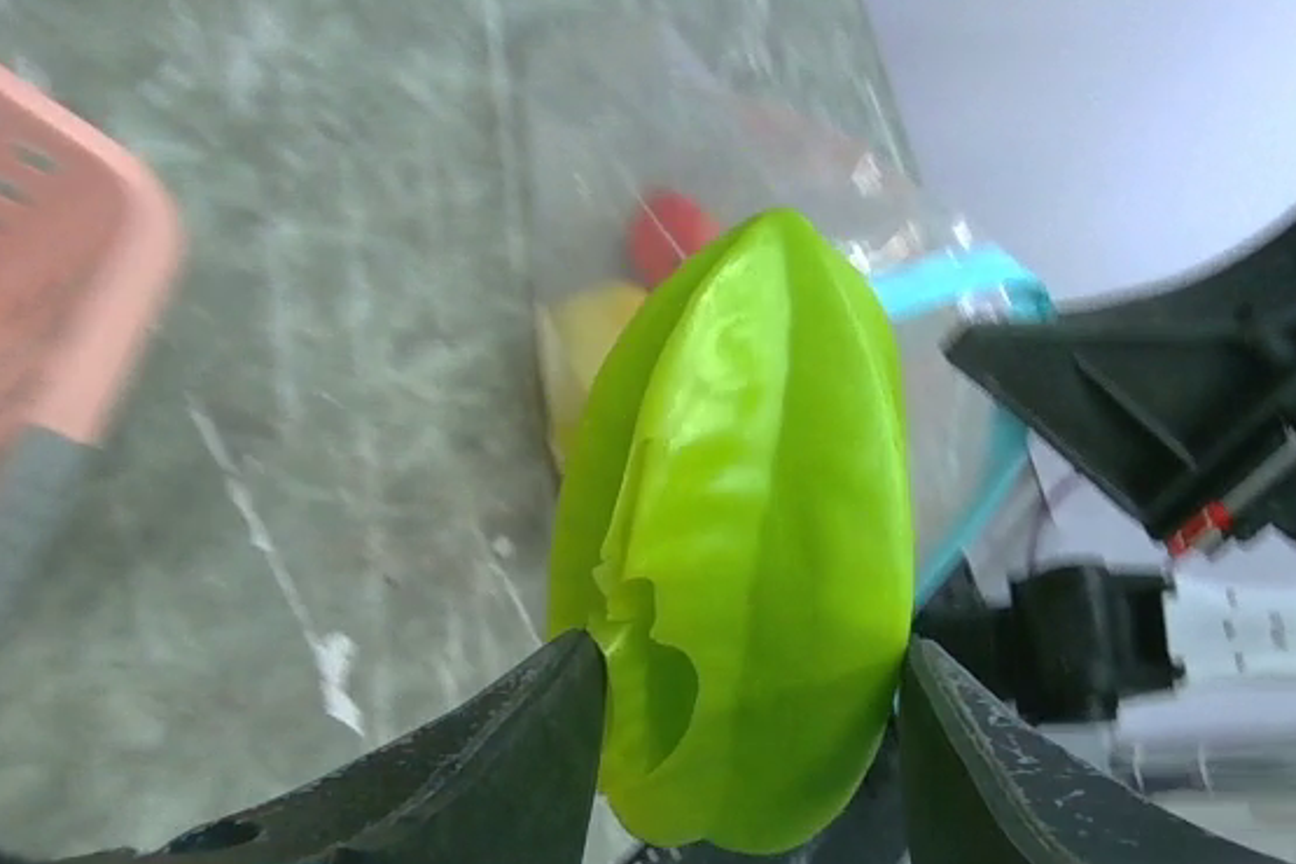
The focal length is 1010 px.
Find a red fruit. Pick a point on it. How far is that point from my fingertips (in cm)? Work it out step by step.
Where the fingertips would meet: pixel (749, 655), depth: about 14.9 cm
Red fruit: pixel (673, 227), depth: about 44.4 cm
Ahead = object depth - fingertip depth = 44.4 - 14.9 = 29.5 cm
Right of the fingertips: about -4.6 cm
Down from the fingertips: about -15.3 cm
Distance = sqrt(ahead^2 + right^2 + down^2) = sqrt(29.5^2 + (-4.6)^2 + (-15.3)^2) = 33.5 cm
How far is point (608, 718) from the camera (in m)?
0.142
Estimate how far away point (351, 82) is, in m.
0.361
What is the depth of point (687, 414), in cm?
12.8
